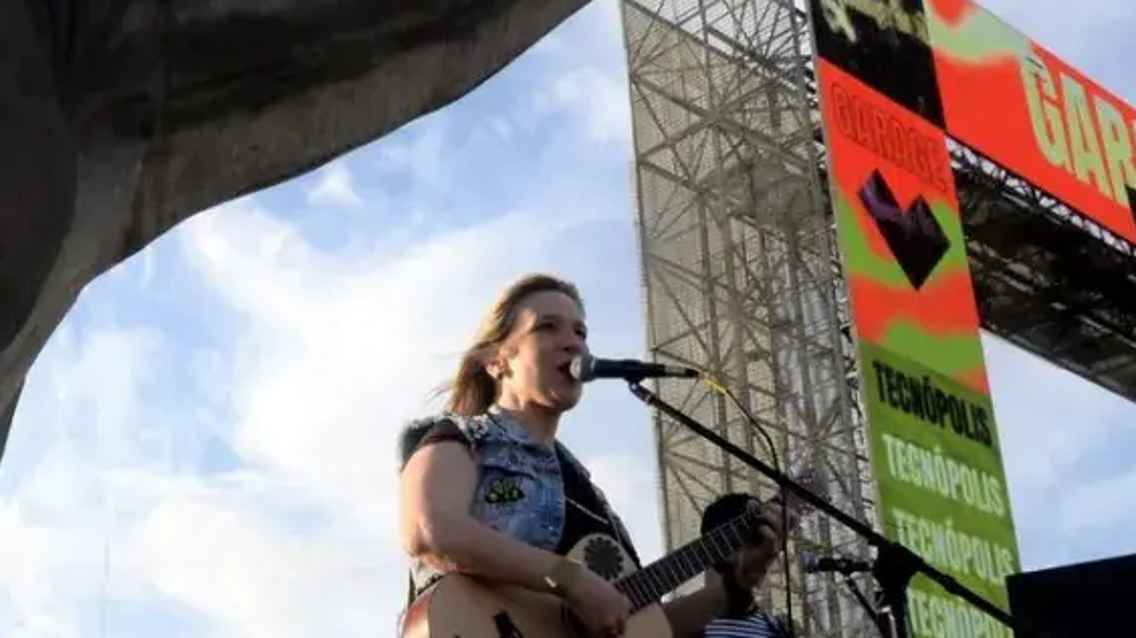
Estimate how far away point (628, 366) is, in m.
2.959
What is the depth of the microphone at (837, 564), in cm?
386.5
